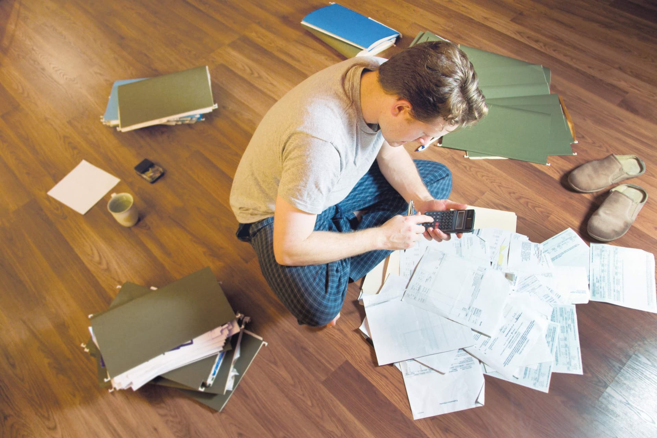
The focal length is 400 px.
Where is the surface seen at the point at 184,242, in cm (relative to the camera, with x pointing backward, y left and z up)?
(-153, 55, -9)

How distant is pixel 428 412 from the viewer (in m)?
1.16

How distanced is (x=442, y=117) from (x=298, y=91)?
347 mm

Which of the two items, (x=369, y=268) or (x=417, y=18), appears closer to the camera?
(x=369, y=268)

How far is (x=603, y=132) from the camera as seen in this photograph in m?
1.67

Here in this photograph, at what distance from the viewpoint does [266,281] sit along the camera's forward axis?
138cm

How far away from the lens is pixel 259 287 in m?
1.42

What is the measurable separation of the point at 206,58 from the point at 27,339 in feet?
4.93

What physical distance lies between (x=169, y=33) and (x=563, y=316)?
2.32m

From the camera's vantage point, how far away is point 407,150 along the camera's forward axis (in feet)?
5.51

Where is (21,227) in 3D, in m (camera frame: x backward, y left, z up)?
(-1.60, 1.24, -0.03)

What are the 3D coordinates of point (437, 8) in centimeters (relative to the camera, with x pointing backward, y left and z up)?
(-215, -59, 114)

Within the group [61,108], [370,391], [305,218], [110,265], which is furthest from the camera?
[61,108]

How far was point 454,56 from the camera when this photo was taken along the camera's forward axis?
798mm

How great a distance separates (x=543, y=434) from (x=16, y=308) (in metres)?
1.78

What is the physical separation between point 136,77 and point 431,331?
6.10 ft

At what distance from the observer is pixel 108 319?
1.25 m

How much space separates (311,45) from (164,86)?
2.51ft

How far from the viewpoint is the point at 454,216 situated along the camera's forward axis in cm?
110

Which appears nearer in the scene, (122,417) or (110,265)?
(122,417)

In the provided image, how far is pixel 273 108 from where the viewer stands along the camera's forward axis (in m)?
1.01

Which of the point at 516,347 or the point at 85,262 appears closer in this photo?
the point at 516,347

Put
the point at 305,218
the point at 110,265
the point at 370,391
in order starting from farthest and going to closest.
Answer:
the point at 110,265 → the point at 370,391 → the point at 305,218
